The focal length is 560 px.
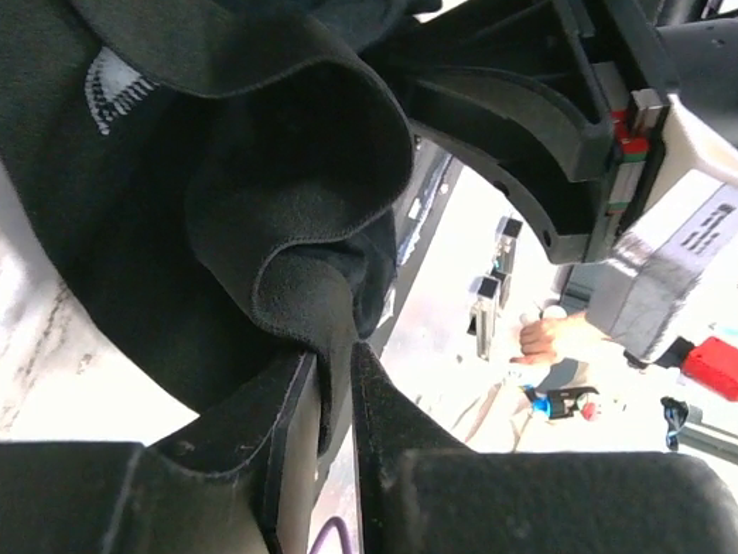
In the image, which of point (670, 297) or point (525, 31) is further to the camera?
point (525, 31)

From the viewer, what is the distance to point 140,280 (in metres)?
0.159

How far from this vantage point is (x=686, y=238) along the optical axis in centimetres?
14.3

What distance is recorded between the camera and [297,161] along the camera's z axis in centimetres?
16.4

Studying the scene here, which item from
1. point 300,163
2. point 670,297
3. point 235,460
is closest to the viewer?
point 235,460

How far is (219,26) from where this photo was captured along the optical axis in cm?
14.4

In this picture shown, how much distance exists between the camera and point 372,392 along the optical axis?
0.327 feet

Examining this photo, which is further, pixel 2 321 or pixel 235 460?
pixel 2 321

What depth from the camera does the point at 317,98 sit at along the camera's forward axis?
163 millimetres

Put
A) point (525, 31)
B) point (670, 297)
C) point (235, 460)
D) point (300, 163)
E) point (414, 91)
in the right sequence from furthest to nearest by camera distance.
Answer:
point (414, 91)
point (525, 31)
point (300, 163)
point (670, 297)
point (235, 460)

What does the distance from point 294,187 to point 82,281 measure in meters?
0.062

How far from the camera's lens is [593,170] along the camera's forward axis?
182mm

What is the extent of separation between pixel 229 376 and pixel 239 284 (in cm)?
4.7

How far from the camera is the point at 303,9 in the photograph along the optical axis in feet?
0.574

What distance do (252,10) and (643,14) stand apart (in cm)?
13.4

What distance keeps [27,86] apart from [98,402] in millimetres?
97

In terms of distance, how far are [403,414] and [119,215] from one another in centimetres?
10.2

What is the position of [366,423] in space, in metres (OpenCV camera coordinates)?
(0.000, 0.023, 0.086)

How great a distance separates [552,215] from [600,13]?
0.243 ft

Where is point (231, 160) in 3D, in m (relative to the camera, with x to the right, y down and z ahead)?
(-0.041, -0.035, 0.165)

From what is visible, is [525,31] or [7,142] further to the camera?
[525,31]

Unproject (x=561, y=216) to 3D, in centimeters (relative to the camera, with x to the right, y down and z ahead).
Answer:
(7.3, -2.3, 21.1)

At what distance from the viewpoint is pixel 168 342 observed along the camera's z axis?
16.8 cm
